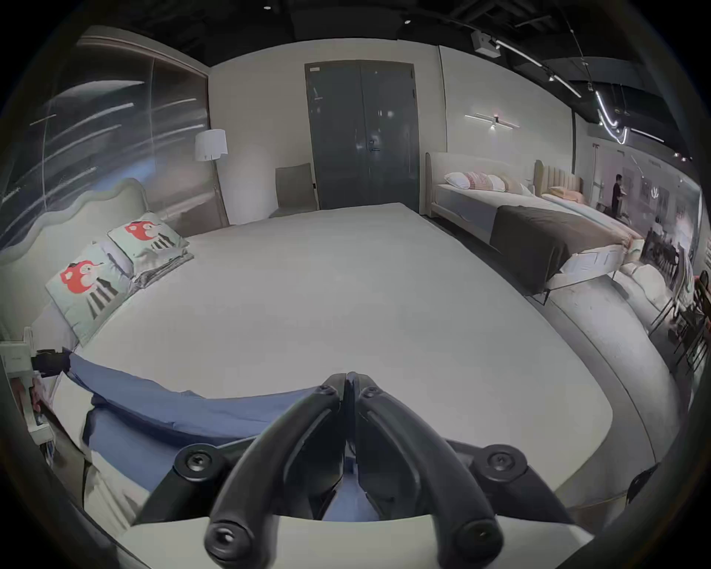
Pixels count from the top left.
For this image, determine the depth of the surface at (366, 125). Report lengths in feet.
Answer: The surface at (366, 125) sits 7.3 ft from the camera.
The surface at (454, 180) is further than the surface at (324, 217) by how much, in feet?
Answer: The extra depth of the surface at (454, 180) over the surface at (324, 217) is 3.7 ft.
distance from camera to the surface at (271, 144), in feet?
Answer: The surface at (271, 144) is at a depth of 7.2 ft.
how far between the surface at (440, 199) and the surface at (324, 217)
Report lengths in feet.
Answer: As the crow flies, the surface at (440, 199) to the surface at (324, 217) is 6.4 ft.
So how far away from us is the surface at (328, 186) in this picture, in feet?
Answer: In this image, the depth of the surface at (328, 186) is roughly 8.6 ft.
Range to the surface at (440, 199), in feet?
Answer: The surface at (440, 199) appears at a camera distance of 7.9 ft.
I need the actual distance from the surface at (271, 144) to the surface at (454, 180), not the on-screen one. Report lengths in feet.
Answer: As the crow flies, the surface at (271, 144) to the surface at (454, 180) is 7.8 ft.
